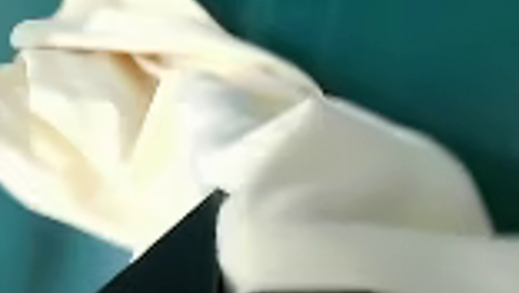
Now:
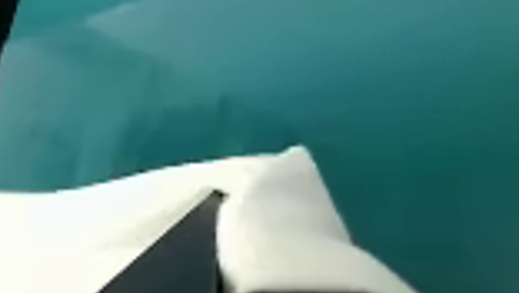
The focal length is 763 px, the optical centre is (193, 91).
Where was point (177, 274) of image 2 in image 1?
on the gripper
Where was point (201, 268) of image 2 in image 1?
on the gripper
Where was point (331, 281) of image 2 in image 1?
on the gripper
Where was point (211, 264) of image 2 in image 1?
on the gripper
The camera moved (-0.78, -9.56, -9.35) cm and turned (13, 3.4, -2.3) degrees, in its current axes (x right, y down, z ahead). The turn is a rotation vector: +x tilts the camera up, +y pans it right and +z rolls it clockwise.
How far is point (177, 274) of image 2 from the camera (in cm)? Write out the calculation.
In image 1: it moves with the camera, so can't triangulate
Depth ≈ 12.1 cm
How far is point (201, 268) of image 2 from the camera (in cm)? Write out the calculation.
In image 1: it moves with the camera, so can't triangulate
Depth ≈ 12.4 cm
